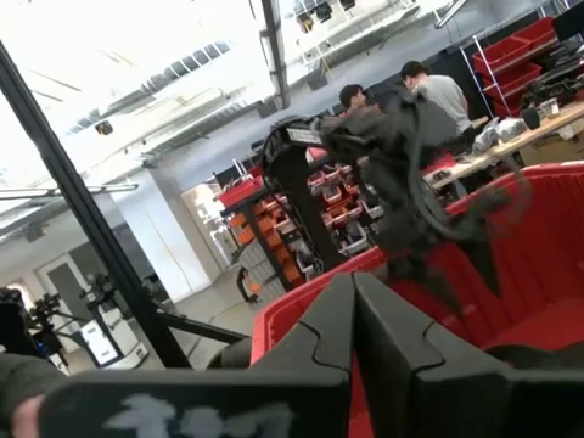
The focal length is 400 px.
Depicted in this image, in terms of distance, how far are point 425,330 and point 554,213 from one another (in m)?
0.561

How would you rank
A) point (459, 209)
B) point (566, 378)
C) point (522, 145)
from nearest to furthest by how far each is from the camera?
point (566, 378), point (459, 209), point (522, 145)

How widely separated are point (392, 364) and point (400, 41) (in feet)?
17.191

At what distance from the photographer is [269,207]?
2.633 meters

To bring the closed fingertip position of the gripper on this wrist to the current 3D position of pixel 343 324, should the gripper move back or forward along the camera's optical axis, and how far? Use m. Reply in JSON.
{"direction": "back", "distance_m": 0.036}

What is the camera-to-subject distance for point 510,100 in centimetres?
395.6

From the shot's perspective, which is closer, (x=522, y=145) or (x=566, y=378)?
(x=566, y=378)

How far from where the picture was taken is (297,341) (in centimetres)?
6.6

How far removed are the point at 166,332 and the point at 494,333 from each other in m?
0.595

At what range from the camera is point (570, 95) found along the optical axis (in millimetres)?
2348

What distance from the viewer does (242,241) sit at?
2861 millimetres

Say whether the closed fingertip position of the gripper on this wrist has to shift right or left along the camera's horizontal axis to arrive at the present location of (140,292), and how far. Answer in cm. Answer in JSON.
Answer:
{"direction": "left", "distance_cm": 31.2}

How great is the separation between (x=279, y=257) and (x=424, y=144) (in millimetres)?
2339

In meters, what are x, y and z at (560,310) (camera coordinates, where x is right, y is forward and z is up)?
(0.381, 0.534, -0.131)

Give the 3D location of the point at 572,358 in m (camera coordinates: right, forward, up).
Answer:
(0.320, 0.427, -0.159)

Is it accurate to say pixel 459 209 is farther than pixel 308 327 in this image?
Yes

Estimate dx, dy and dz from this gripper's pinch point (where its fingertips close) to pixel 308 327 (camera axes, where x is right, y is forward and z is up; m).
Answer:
(-0.013, -0.038, -0.001)

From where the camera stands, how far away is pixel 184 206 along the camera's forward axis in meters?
4.987

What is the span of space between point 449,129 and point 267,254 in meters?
2.363

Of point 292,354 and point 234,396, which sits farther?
point 292,354

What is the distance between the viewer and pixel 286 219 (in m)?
2.551

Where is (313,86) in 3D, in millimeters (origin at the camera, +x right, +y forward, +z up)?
(268, 4790, 1610)

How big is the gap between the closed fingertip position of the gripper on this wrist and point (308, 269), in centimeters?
240.4

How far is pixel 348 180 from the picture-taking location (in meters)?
2.374

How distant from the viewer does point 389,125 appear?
41.7cm

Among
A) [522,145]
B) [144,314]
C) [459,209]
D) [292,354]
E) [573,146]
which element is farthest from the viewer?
[573,146]

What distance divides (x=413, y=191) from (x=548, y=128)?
2260mm
